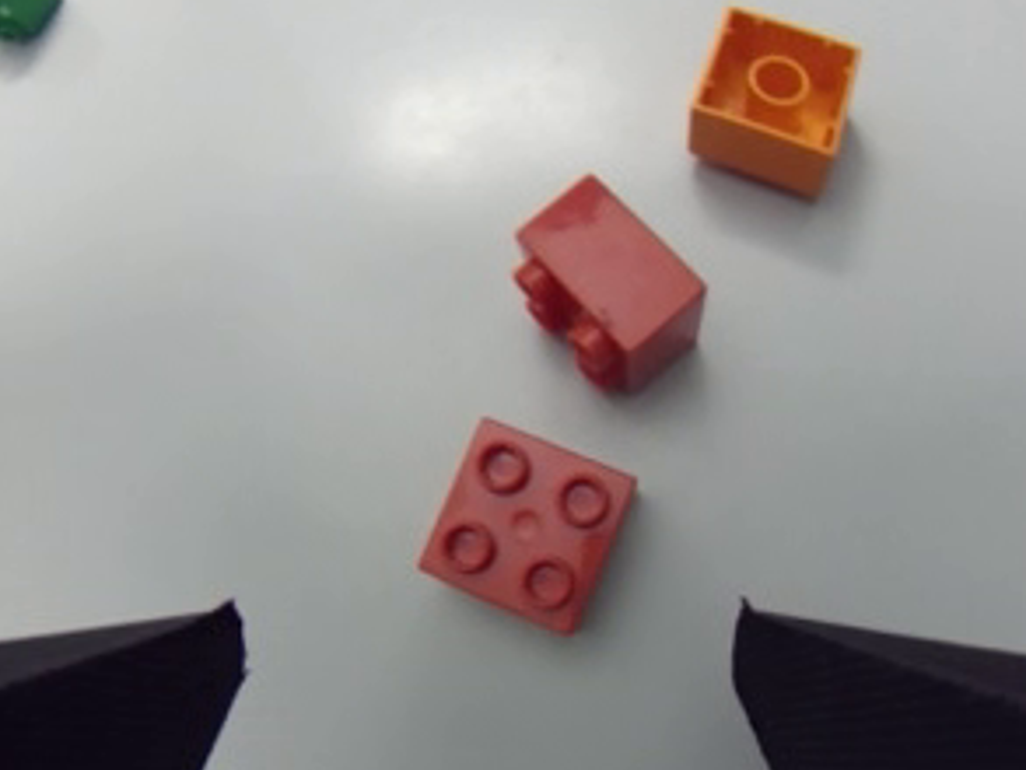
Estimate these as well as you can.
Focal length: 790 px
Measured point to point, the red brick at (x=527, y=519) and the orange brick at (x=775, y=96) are 108mm apart.
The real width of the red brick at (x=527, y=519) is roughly 32mm.
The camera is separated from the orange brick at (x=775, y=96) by 158mm.
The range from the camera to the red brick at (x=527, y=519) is 143mm.
